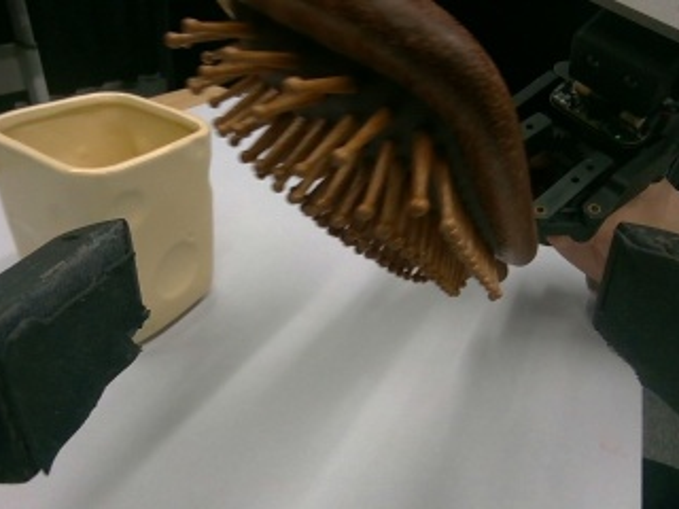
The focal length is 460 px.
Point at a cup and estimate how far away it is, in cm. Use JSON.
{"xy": [98, 155], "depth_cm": 26.1}
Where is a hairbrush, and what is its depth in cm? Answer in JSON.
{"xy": [393, 189], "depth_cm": 10.0}
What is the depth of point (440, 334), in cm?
29.1
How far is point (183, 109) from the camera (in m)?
0.584
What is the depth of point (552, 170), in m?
0.230
